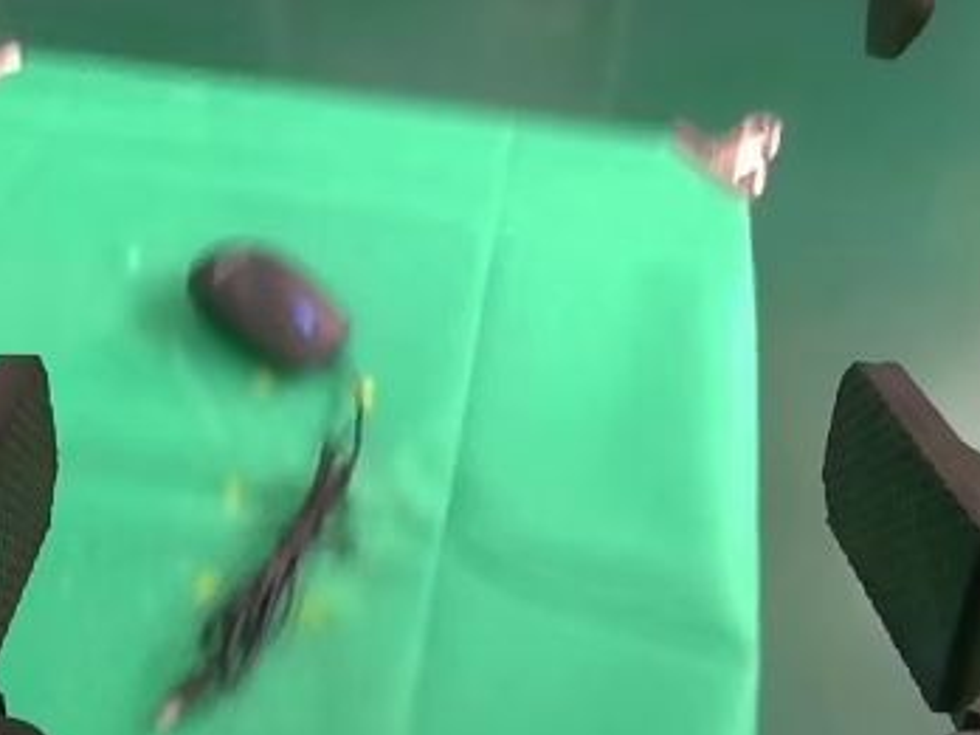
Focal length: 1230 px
Looking at this picture, how long is the mouse at pixel [266, 308]? Report lengths in m. No need to be exact. Answer: 0.09 m
Does the mouse at pixel [266, 308] measure wider than 0.03 m across? Answer: yes
Depth estimate for the mouse at pixel [266, 308], please. Report lengths in m. No need to be exact. Answer: 0.65 m
